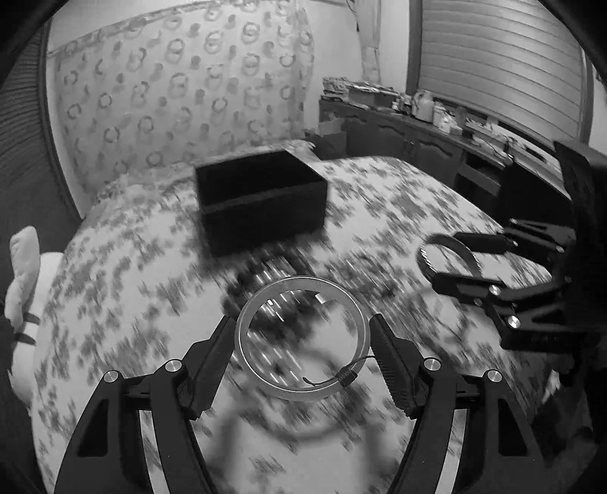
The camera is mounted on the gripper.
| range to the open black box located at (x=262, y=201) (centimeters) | 20.2 |
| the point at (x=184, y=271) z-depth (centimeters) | 20.9 |
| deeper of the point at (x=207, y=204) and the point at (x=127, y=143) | point at (x=127, y=143) |
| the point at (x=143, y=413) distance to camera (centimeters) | 10.8 |
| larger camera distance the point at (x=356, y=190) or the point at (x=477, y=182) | point at (x=477, y=182) |
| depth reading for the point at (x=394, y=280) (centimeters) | 20.2 |
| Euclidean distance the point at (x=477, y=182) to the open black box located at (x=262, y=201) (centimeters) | 130.1 |
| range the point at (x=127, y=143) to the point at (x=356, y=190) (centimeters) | 202.0 |
